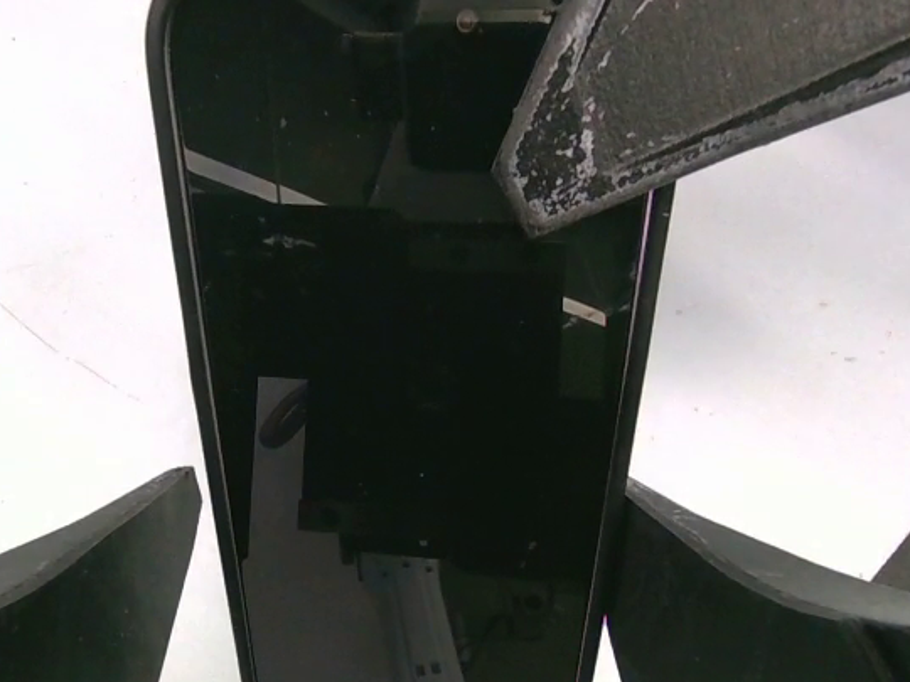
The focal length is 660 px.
[request] How far are you from the glossy black rectangular phone? Measure from the fingertips.
[reply] Roughly 4.5cm
